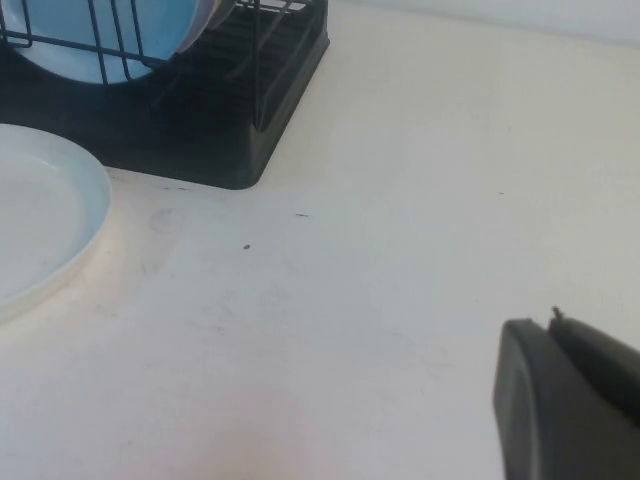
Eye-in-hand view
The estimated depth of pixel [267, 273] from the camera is 34 centimeters.
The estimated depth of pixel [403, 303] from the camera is 33 centimeters.
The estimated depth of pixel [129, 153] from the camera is 40 centimeters.
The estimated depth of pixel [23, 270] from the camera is 32 centimeters.
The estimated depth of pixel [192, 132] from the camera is 39 centimeters.
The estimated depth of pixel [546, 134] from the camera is 51 centimeters.
